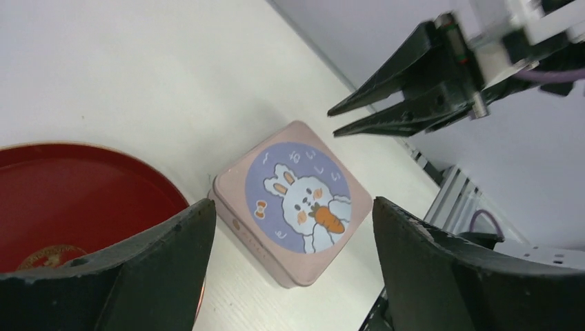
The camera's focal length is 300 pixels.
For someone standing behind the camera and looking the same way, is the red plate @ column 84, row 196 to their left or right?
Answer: left
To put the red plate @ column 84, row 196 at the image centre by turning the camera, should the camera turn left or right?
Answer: left
